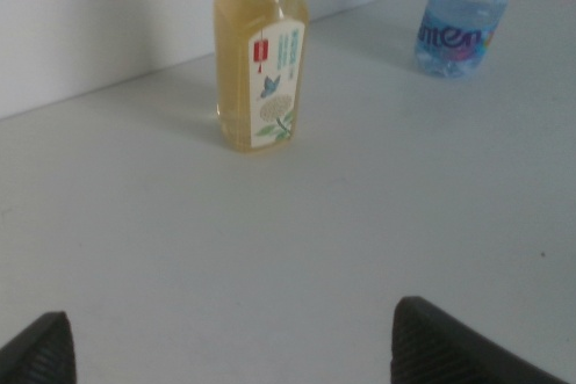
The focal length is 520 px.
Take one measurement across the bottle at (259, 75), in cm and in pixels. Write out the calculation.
Real span ~ 6.1 cm
Endpoints: (217, 75), (300, 75)
Apparent span = 300 - 217 = 83 px
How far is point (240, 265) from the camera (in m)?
0.382
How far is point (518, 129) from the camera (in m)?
0.457
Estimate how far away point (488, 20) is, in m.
0.446
